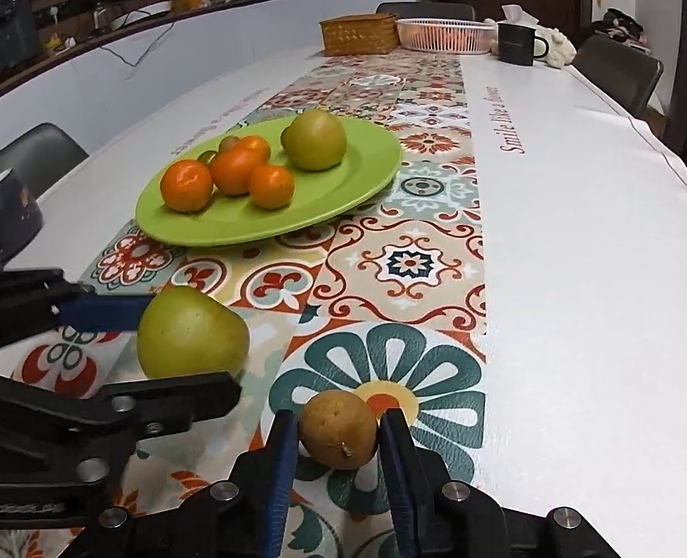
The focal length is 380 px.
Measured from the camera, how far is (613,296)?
17.8 cm

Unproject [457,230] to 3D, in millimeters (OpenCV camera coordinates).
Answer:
(72, -31, 230)

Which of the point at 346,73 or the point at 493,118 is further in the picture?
the point at 346,73

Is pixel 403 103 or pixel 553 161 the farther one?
pixel 403 103

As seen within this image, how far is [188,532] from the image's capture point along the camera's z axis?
0.056 metres

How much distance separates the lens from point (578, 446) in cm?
12.1

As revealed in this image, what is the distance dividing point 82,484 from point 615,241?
30.1 centimetres

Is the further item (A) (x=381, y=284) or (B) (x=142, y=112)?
(B) (x=142, y=112)

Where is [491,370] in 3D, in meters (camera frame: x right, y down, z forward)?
(0.066, 0.039, 0.154)

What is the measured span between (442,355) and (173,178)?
21.7 centimetres

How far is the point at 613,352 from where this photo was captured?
15.1cm

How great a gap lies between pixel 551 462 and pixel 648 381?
74 millimetres

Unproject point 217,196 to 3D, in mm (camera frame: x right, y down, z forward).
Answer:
(-101, -68, 287)

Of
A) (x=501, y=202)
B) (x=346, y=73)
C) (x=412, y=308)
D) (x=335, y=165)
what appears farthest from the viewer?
(x=346, y=73)

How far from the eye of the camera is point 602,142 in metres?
0.345

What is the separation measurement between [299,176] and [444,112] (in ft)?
0.735

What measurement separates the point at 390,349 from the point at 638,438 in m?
0.126

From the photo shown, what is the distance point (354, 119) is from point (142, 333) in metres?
0.283

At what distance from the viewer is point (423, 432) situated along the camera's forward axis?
13.7 cm

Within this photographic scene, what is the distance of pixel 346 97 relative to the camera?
1.570ft

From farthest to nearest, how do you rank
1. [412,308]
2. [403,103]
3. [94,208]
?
[403,103], [94,208], [412,308]

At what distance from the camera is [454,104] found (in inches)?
16.98

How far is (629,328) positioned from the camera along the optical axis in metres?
0.160
